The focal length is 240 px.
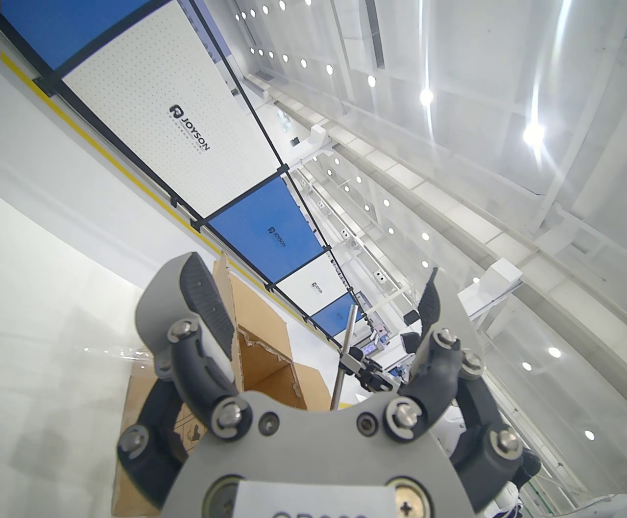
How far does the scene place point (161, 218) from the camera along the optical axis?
1946 mm

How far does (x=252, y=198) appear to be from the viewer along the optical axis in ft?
8.507

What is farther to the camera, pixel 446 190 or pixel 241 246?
pixel 446 190

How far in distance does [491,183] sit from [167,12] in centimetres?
964.7

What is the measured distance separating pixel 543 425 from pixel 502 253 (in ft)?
20.395

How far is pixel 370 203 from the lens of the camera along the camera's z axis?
11.522 metres

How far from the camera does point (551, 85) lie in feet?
16.254

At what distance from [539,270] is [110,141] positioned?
9.942 metres

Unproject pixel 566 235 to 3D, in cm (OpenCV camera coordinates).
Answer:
(765.5, -75.2, 672.6)

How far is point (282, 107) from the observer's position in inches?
478.88

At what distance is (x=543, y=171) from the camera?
252.54 inches

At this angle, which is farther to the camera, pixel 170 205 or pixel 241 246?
pixel 241 246

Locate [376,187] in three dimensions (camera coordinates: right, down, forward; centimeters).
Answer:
(272.6, -340.9, 1107.8)

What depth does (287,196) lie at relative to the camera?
2.772 m

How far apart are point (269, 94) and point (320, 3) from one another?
190.85 inches

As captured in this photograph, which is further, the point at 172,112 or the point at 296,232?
the point at 296,232

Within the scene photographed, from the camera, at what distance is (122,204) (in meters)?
1.559

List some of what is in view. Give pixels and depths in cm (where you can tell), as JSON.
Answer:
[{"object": "rod", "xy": [350, 327]}, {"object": "box", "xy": [259, 323], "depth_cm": 53.7}]
